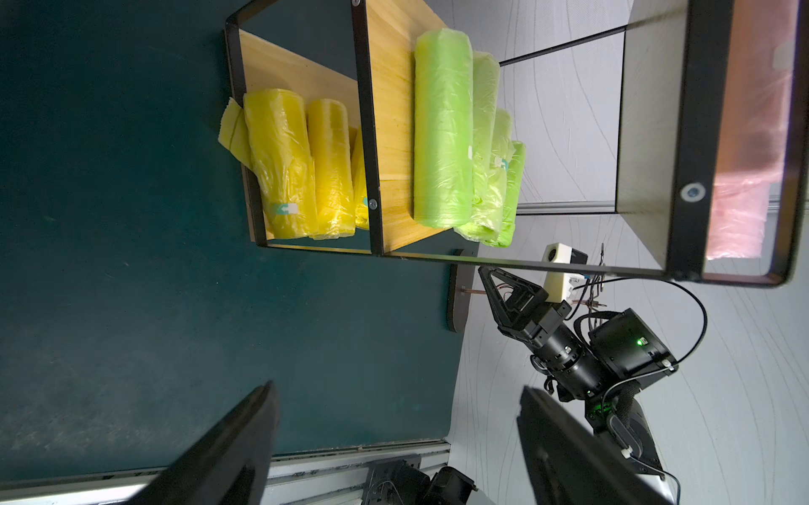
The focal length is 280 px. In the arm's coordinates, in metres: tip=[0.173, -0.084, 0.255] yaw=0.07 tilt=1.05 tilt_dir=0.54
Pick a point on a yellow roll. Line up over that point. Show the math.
Yellow roll: pixel (274, 107)
Going straight down, the gripper lands at: (142, 299)
Error right in the picture ≈ 0.079 m
Error up in the picture ≈ 0.153 m
Picture right, in the arm's axes = (cos(yaw), sin(yaw)) = (cos(0.07), sin(0.07)) = (0.998, 0.070)
Picture up, in the arm's axes = (-sin(yaw), cos(yaw)) = (-0.070, 0.998)
Move = error right · picture right + error up · picture up = 0.079 · (0.998, 0.070) + 0.153 · (-0.070, 0.998) = (0.068, 0.158) m
Target = tip + move = (0.173, -0.084) + (0.068, 0.158) = (0.241, 0.074) m
Length of the move = √(0.068² + 0.158²) = 0.172 m
Lined up already (within 0.02 m)? 0.172 ≥ 0.02, so no
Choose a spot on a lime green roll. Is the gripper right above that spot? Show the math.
Lime green roll: pixel (481, 230)
Going straight down, the gripper lands at: (142, 299)
Error right in the picture ≈ 0.219 m
Error up in the picture ≈ 0.050 m
Picture right, in the arm's axes = (cos(yaw), sin(yaw)) = (cos(0.07), sin(0.07)) = (0.998, 0.070)
Picture up, in the arm's axes = (-sin(yaw), cos(yaw)) = (-0.070, 0.998)
Move = error right · picture right + error up · picture up = 0.219 · (0.998, 0.070) + 0.050 · (-0.070, 0.998) = (0.215, 0.065) m
Target = tip + move = (0.173, -0.084) + (0.215, 0.065) = (0.388, -0.019) m
Length of the move = √(0.215² + 0.065²) = 0.225 m
Lined up (within 0.02 m)? 0.225 ≥ 0.02, so no
